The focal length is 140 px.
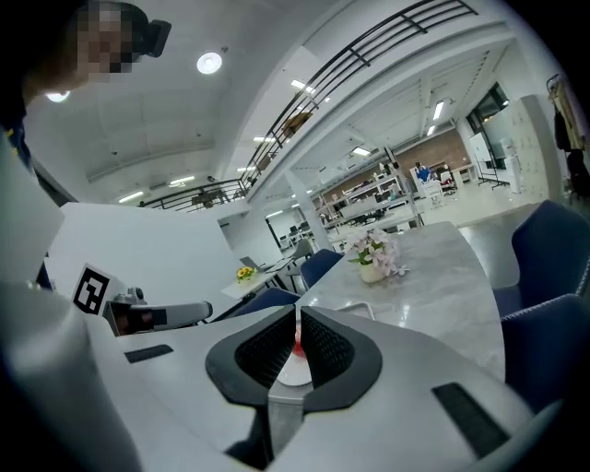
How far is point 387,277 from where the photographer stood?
0.44 metres

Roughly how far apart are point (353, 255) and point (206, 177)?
24.876ft

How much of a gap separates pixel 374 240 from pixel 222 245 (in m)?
2.90

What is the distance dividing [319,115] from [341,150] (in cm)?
197.7

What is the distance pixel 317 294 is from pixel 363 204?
2223mm

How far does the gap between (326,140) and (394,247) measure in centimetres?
270.7

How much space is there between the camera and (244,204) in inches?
183.60

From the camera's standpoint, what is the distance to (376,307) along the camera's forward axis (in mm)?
346

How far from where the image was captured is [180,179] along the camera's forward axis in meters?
4.86

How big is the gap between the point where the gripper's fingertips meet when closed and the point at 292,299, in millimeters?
629

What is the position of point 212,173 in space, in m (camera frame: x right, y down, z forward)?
(-4.167, -3.112, 5.911)

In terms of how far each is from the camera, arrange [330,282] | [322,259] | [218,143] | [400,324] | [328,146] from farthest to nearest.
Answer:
1. [218,143]
2. [328,146]
3. [322,259]
4. [330,282]
5. [400,324]

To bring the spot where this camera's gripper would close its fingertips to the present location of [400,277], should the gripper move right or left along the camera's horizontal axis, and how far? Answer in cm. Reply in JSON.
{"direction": "right", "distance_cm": 35.9}

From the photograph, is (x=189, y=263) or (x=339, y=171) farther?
(x=339, y=171)

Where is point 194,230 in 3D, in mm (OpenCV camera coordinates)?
(-1899, -126, 2228)

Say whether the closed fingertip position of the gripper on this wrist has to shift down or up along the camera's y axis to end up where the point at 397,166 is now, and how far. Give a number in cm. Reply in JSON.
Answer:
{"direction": "up", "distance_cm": 110.3}

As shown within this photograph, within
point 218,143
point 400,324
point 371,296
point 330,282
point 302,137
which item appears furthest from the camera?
point 218,143

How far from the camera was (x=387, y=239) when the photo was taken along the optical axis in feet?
1.39

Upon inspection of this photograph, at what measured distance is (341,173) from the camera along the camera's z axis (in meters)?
2.42

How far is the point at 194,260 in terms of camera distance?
6.539 ft

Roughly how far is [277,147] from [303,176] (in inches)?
56.90

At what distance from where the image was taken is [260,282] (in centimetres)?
118.6

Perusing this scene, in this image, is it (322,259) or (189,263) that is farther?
(189,263)

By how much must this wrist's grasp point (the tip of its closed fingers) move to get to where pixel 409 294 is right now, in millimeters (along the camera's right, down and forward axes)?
(328, 112, 210)

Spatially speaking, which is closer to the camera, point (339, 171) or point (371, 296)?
point (371, 296)

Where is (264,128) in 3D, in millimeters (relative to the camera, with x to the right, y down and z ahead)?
(-1295, -4262, 4596)

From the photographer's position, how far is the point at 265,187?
3891 millimetres
